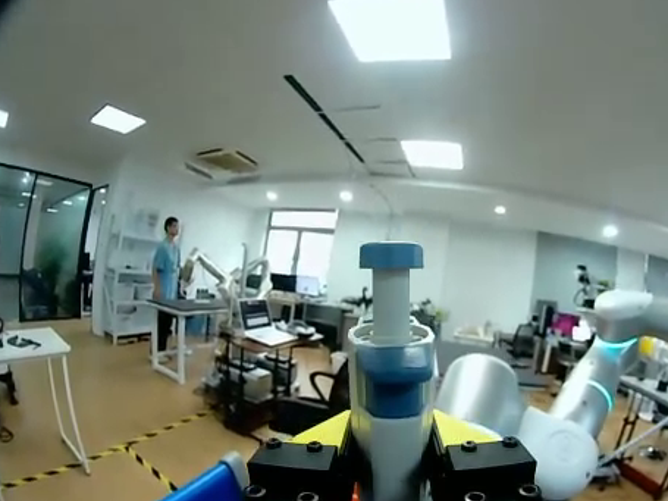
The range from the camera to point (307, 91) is 2.28 m.
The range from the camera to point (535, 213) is 3.79 m.
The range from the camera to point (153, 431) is 1.70 m.
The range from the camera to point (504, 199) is 3.58 m.
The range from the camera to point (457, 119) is 2.31 m.
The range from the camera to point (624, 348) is 0.37 m.
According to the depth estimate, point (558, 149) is 2.17 m from the camera.
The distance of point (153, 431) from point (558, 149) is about 4.01 m.
